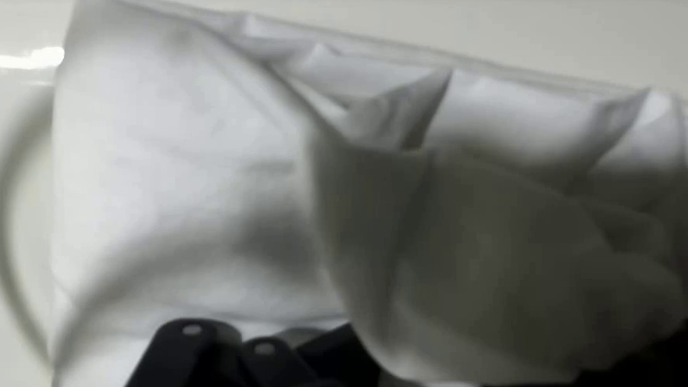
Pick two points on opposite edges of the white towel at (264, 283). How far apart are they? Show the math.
Actual span ≈ 14.4 cm
Edges: (53, 249), (642, 345)
Apparent span = sqrt((642 - 53)^2 + (345 - 249)^2) = 597 px
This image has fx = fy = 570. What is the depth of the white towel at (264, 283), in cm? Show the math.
Distance from the camera = focal length * actual span / apparent span = 570 * 14.4 / 597 = 13.7 cm
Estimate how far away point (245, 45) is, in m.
0.141
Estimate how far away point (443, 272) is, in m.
0.138
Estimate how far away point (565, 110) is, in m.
0.139
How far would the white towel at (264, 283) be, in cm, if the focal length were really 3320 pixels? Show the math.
Distance from the camera = focal length * actual span / apparent span = 3320 * 14.4 / 597 = 80.1 cm
